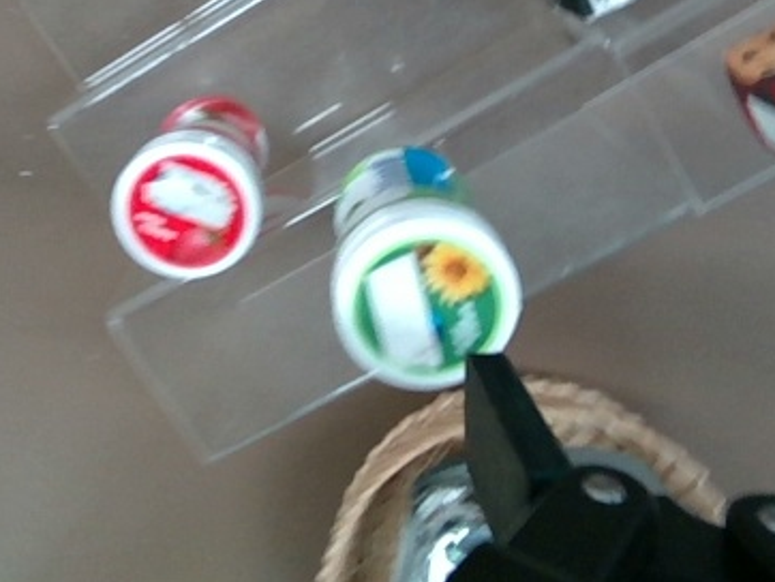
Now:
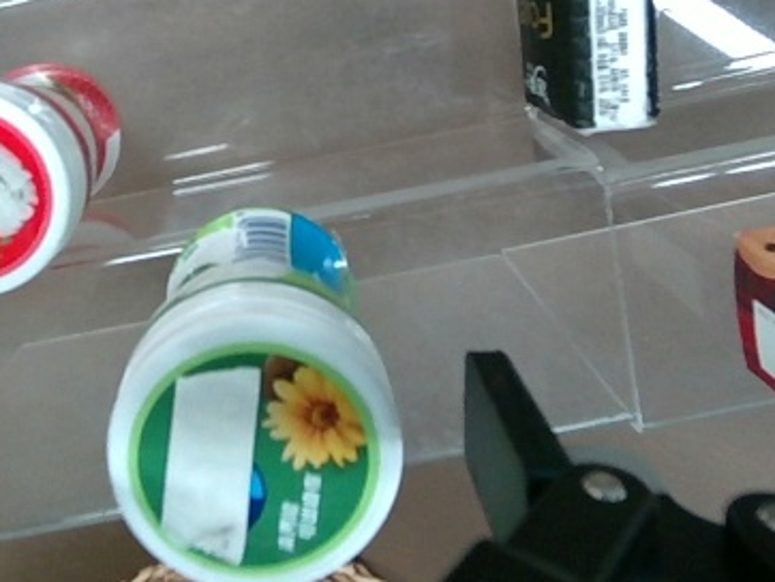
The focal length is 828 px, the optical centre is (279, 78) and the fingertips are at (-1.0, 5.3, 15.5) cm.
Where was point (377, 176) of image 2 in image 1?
[460, 92]
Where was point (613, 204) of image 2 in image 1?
[626, 63]
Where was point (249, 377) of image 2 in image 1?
[407, 260]
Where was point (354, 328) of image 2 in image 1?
[466, 210]
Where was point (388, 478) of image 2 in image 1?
[510, 290]
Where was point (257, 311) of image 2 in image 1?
[399, 221]
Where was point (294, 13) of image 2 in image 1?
out of view
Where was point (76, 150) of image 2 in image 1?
[246, 156]
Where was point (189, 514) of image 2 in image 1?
[403, 347]
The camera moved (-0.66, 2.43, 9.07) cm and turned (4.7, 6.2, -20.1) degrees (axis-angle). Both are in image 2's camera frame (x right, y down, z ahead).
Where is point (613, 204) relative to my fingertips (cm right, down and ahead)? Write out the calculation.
Same point in image 1: (626, 63)
Lens distortion: small
With the camera's turn undone = (626, 63) rotated by (-4.7, -6.2, 20.1) degrees = (502, 230)
Parallax in x = 502 - 613 = -111 px
Pixels from centre = 502 - 279 = 223 px
Depth = (focal length * move right - pixels from centre * move ahead) / parallax = (828 * (-0.66) - 223 * 9.07) / (-111) = (-546.48 - 2022.61) / (-111) = -2569.09 / (-111) = 23.1 cm
Right of the camera = (x - centre x) * depth / focal length = (613 - 279) * 23.1 / 828 = 9.3 cm
Down from the camera = (y - centre y) * depth / focal length = (204 - 78) * 23.1 / 828 = 3.5 cm
Offset = (right, down, depth) - fingertips = (9.3, 3.5, 23.1) - (-1.0, 5.3, 15.5) = (10.3, -1.8, 7.6) cm
Is that point where the fingertips would close? no
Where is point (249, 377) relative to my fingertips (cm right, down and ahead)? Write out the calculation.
Same point in image 1: (407, 260)
Lens distortion: small
With the camera's turn undone = (407, 260) rotated by (-4.7, -6.2, 20.1) degrees = (237, 348)
Parallax in y = 348 - 377 = -29 px
Pixels from centre = 348 - 78 = 270 px
Depth = (focal length * move down - pixels from centre * move ahead) / parallax = (828 * 2.43 - 270 * 9.07) / (-29) = (2012.04 - 2448.9) / (-29) = -436.86 / (-29) = 15.1 cm
Right of the camera = (x - centre x) * depth / focal length = (249 - 279) * 15.1 / 828 = -0.5 cm
Down from the camera = (y - centre y) * depth / focal length = (377 - 78) * 15.1 / 828 = 5.5 cm
Offset = (right, down, depth) - fingertips = (-0.5, 5.5, 15.1) - (-1.0, 5.3, 15.5) = (0.5, 0.2, -0.4) cm
Is that point where the fingertips would close? yes
